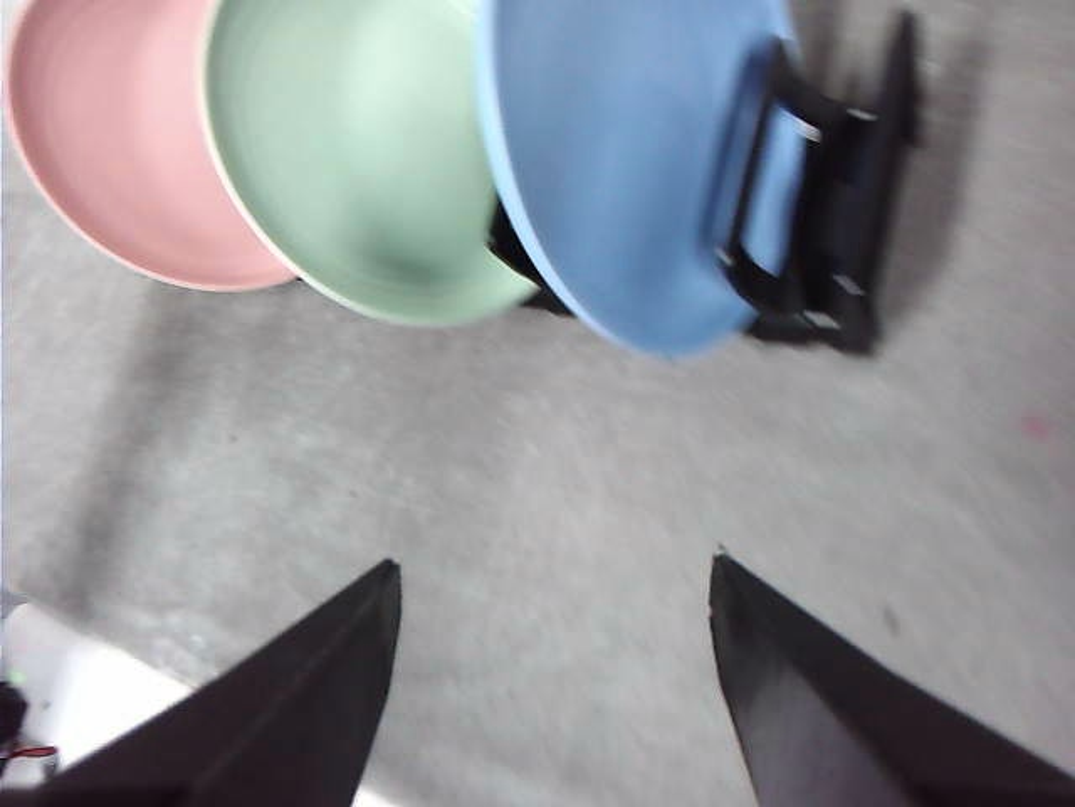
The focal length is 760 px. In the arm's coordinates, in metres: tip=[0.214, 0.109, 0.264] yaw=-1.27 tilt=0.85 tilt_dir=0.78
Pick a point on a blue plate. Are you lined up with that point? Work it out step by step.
Blue plate: pixel (630, 158)
Spot straight below the gripper: (814, 650)
Offset right in the image ≈ -0.035 m
Offset up in the image ≈ 0.193 m
Image right, in the arm's axes = (cos(yaw), sin(yaw)) = (cos(-1.27), sin(-1.27)) = (0.296, -0.955)
Image up, in the arm's axes = (-sin(yaw), cos(yaw)) = (0.955, 0.296)
Move = offset right · image right + offset up · image up = -0.035 · (0.296, -0.955) + 0.193 · (0.955, 0.296) = (0.174, 0.091) m
Goal = tip + move = (0.214, 0.109) + (0.174, 0.091) = (0.388, 0.200) m
Length of the move = √(0.174² + 0.091²) = 0.196 m
Lined up (within 0.02 m)? 0.196 ≥ 0.02, so no
